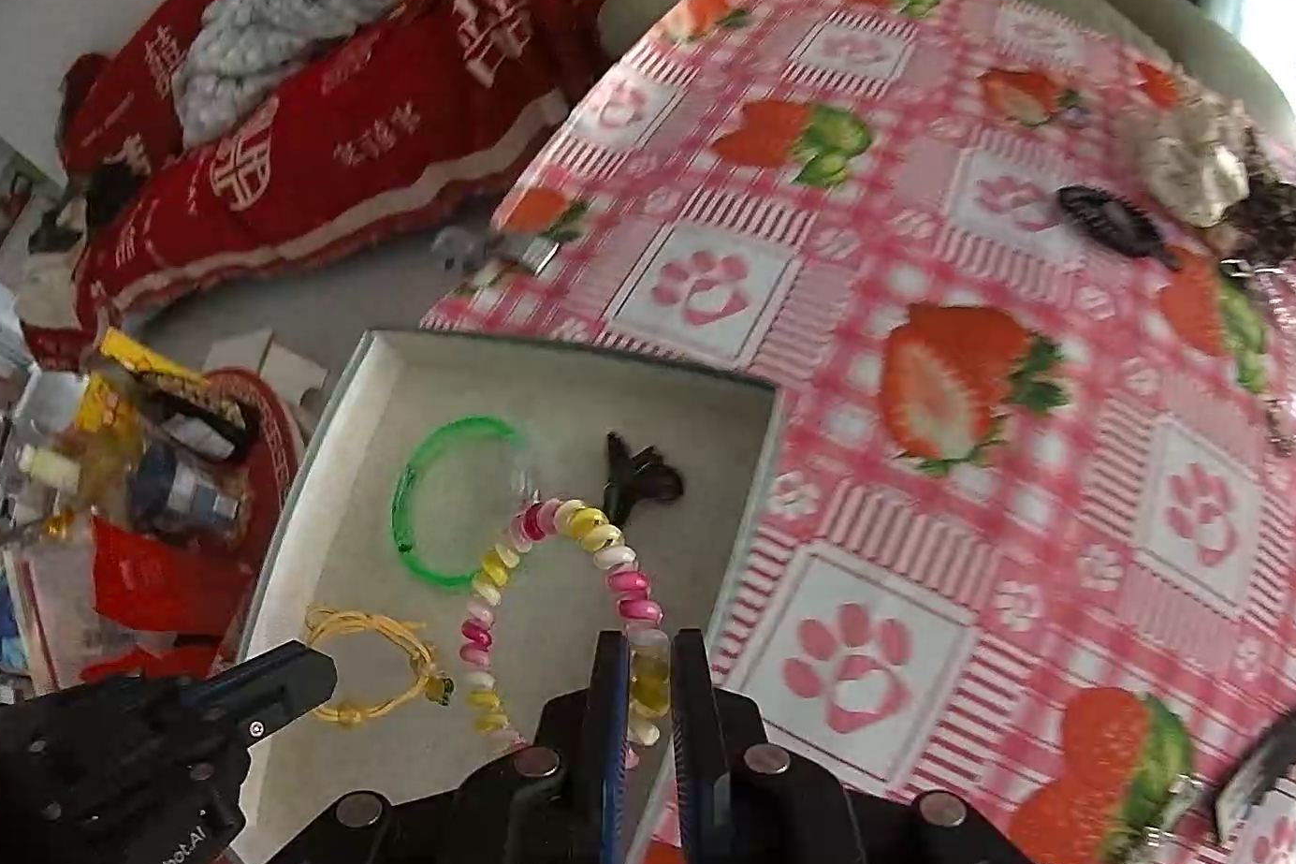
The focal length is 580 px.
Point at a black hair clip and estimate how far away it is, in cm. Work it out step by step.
Location: (636, 476)
Endpoints: (608, 480), (684, 484)
Span in the image = sqrt((684 - 608)^2 + (484 - 480)^2) = 76 px
Actual span ≈ 2.9 cm
Distance = focal length * actual span / span in the image = 580 * 2.9 / 76 = 22.1 cm
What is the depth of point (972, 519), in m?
0.192
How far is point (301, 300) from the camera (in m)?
1.214
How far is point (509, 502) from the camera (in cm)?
23.9
